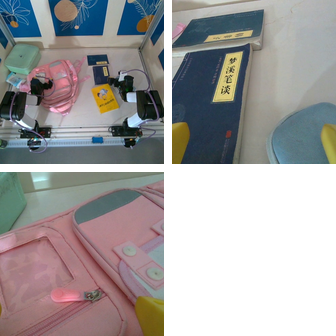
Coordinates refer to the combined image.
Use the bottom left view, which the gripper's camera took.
I need the approach-axis distance from the fingertips to the backpack seen at 106,230. Answer in mm.
=> 98 millimeters.
distance left right from fingers to the backpack seen at 106,230 (mm)?
=> Right: 49 millimeters.
How far vertically does the backpack seen at 106,230 sit from the gripper's forward line, in the gripper's own frame (mm)?
=> Up: 23 millimeters.
